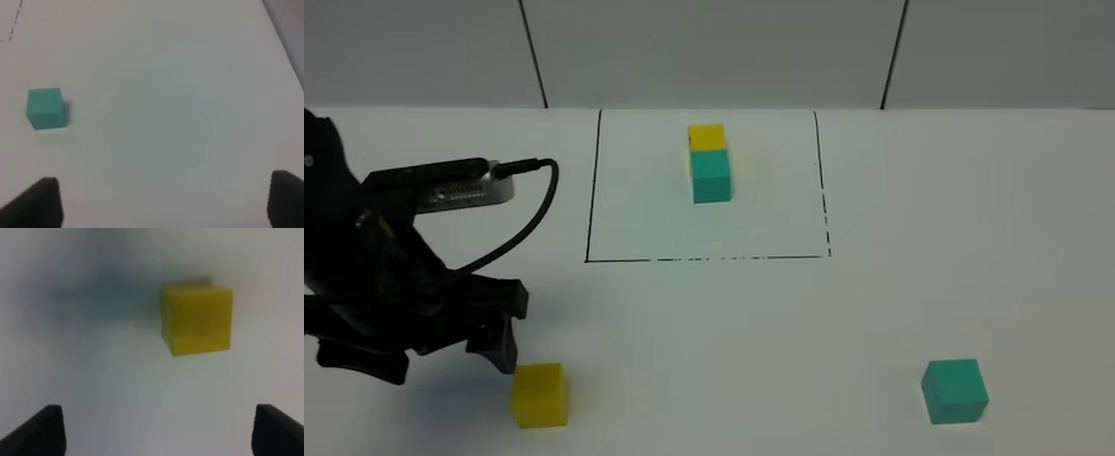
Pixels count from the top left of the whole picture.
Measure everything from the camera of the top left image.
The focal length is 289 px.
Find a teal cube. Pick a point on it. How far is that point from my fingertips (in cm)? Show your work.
Where the fingertips would meet: pixel (158, 186), depth: about 12.0 cm
Teal cube: pixel (45, 109), depth: about 38.2 cm
Forward = object depth - fingertip depth = 38.2 - 12.0 = 26.2 cm
Right of the fingertips: about -14.3 cm
Down from the fingertips: about -3.7 cm
Total distance = sqrt(forward^2 + right^2 + down^2) = sqrt(26.2^2 + (-14.3)^2 + (-3.7)^2) = 30.1 cm
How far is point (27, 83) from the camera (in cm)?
45.1
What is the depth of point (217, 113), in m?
0.44
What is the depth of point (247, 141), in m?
0.41
